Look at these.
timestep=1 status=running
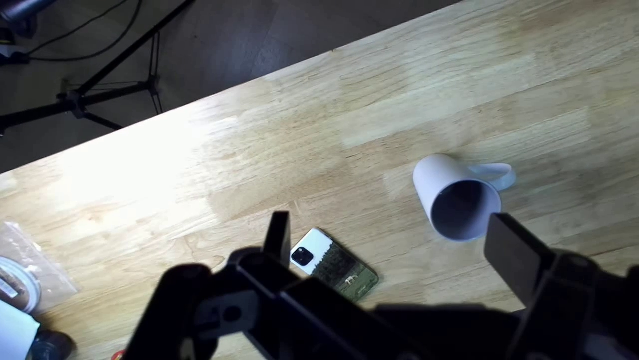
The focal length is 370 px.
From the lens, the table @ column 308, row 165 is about 55.2 cm away.
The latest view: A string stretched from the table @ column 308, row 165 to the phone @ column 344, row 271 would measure 18.9 cm.
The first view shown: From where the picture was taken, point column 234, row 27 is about 111.8 cm away.
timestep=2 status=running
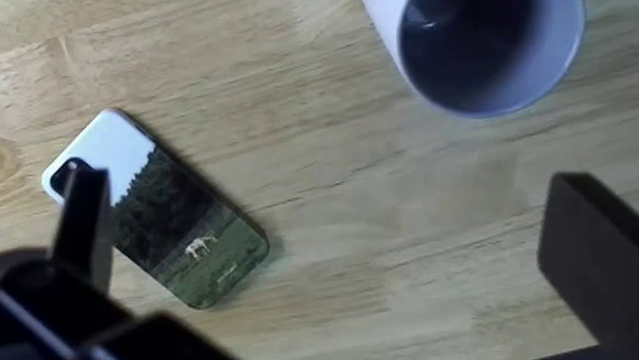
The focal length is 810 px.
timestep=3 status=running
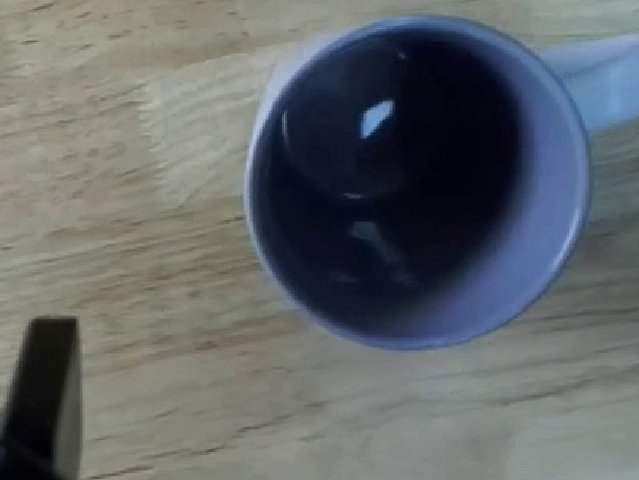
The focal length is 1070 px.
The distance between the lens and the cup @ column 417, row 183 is 38.8 cm.
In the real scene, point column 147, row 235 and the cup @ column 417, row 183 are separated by 10.1 cm, point to point.
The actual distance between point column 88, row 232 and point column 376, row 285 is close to 12.9 cm.
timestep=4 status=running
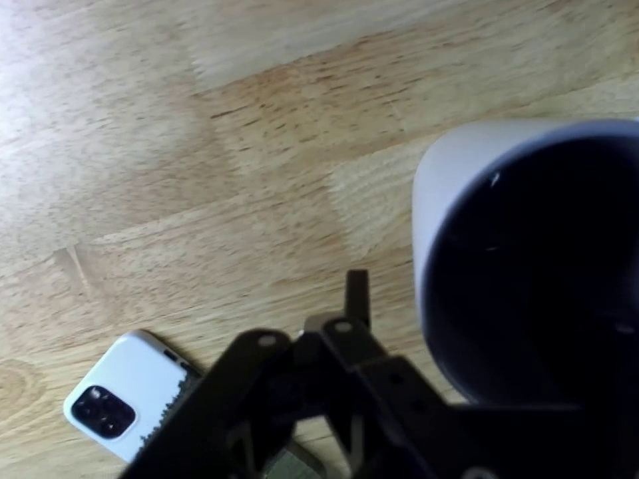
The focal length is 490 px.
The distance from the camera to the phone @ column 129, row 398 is 28.4 cm.
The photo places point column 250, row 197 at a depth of 25.1 cm.
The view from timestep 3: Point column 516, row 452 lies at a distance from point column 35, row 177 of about 21.3 cm.
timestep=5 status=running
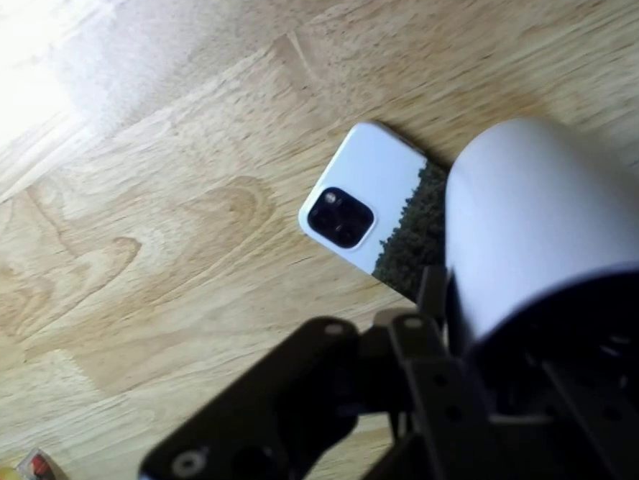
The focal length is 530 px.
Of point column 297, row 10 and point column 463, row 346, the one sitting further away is point column 297, row 10.
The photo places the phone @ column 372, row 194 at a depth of 27.5 cm.
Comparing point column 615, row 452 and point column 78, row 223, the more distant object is point column 78, row 223.
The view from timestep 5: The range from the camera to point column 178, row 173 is 30.7 cm.
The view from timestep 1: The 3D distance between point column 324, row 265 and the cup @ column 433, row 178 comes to 24.1 cm.
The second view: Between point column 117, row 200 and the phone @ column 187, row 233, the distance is 5.1 cm.
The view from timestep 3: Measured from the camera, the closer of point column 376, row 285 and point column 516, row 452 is point column 376, row 285.
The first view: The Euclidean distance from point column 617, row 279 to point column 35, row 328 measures 84.1 cm.
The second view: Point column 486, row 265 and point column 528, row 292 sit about 3.8 cm from each other.
